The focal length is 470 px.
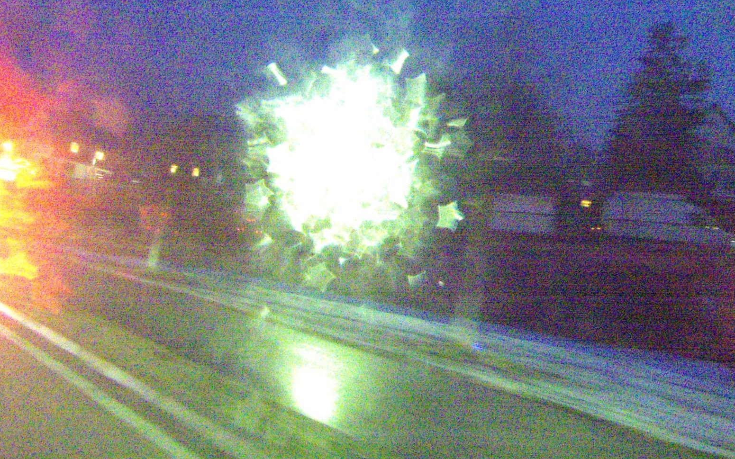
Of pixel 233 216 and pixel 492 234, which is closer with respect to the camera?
pixel 492 234

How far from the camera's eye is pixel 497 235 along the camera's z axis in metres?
20.1

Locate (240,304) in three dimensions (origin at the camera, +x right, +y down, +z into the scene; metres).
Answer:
(-2.86, 1.64, 10.77)

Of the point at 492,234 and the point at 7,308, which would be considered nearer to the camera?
the point at 7,308

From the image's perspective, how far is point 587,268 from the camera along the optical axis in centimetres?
1851

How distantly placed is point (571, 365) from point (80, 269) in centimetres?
1203

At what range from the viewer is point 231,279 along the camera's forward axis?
19095 millimetres

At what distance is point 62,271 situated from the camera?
1160cm

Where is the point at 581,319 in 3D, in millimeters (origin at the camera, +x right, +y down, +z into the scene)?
(8646, 3492, 18128)

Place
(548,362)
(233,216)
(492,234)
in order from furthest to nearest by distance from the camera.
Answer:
(233,216), (492,234), (548,362)

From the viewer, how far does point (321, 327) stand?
900 cm

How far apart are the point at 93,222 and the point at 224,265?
9.96m

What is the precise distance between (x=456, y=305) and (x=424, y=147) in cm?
1232

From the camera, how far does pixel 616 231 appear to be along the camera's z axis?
21.4 metres

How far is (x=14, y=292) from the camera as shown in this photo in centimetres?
770

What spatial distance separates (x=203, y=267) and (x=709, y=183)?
36.9 meters

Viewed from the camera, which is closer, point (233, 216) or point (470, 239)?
point (470, 239)

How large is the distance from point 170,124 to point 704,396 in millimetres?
14934

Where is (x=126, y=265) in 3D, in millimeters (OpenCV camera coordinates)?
(-8429, 1263, 17152)

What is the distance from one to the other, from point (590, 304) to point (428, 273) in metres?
6.95

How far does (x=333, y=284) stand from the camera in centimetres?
2267

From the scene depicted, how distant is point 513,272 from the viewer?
1958 centimetres

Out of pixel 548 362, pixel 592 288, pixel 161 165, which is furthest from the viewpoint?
pixel 592 288
